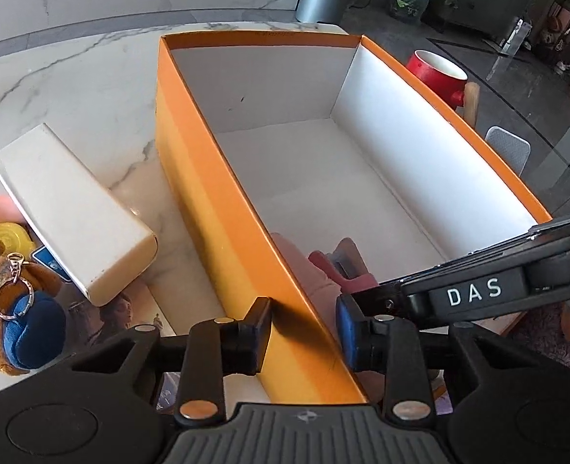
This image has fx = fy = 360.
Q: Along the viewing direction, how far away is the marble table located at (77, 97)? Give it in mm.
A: It's 351 mm away.
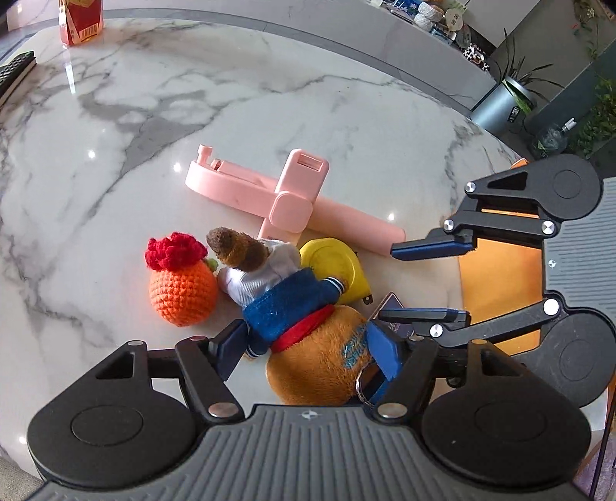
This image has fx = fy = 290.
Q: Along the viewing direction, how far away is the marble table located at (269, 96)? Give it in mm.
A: It's 280 mm away.
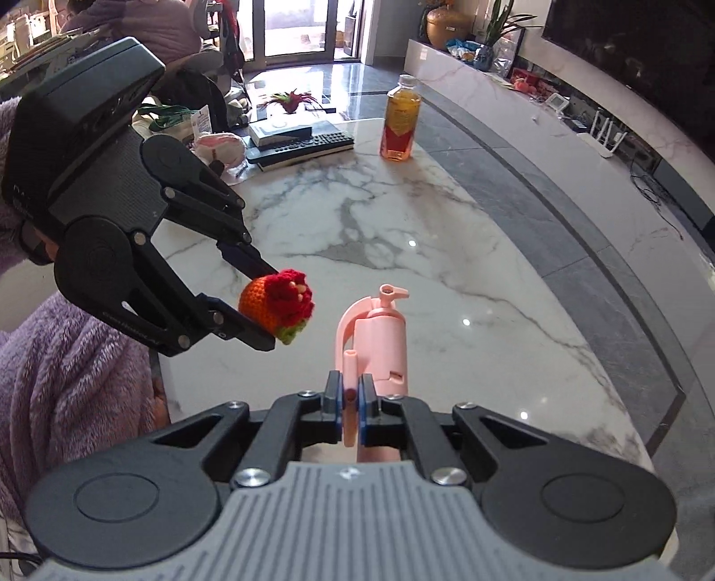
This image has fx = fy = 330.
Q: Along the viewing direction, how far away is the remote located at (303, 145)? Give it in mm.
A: It's 608 mm away.
